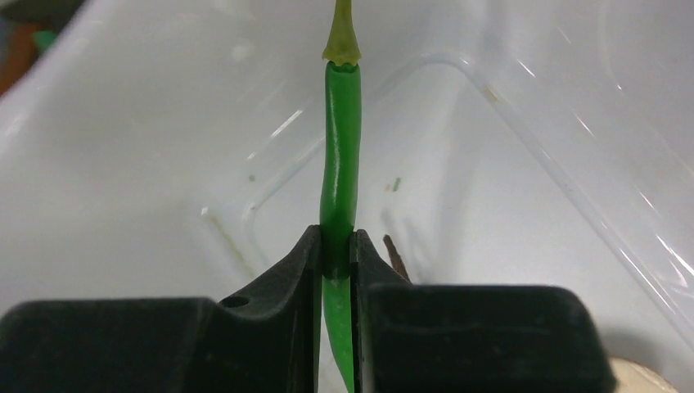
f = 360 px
Is it the spot at pixel x=547, y=214 or the spot at pixel x=341, y=122 that's closer to the camera?
the spot at pixel x=341, y=122
So how far away from us is the spot at pixel x=388, y=238 in this picture, in mm?
240 millimeters
distance from camera to the spot at pixel x=235, y=272, in mm?
274 millimeters
Measure how far the spot at pixel x=235, y=272 and the spot at pixel x=341, y=122 are from each other. Measure in mm.
194 millimeters
